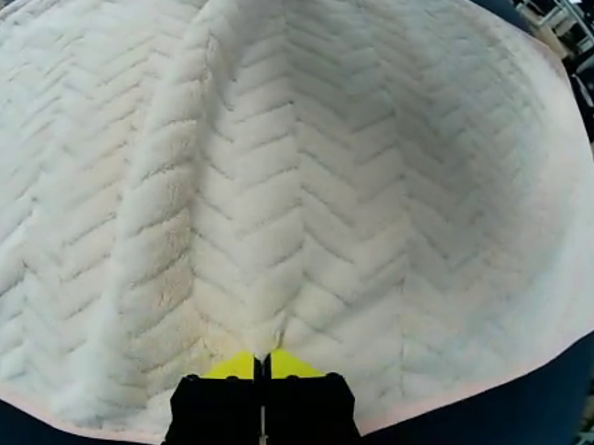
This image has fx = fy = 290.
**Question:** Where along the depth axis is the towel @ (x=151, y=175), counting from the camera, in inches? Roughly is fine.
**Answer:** Estimated at 4 in.

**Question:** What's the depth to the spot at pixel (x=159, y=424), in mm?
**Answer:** Maybe 87 mm.

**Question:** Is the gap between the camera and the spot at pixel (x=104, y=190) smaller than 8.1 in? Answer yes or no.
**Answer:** yes

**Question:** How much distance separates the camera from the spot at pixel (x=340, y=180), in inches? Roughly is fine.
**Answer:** 5 in from the camera.

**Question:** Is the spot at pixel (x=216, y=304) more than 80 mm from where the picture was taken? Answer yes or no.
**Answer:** yes

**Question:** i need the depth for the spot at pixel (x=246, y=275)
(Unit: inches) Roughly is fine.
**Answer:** Roughly 4 in from the viewpoint.

